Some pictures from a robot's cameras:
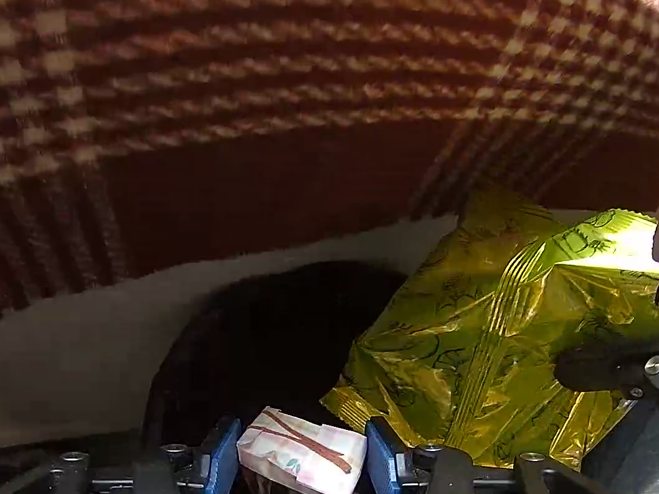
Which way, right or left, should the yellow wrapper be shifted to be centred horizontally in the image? Left.
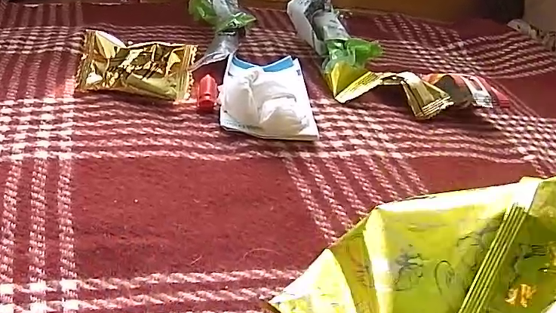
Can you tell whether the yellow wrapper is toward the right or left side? Left.
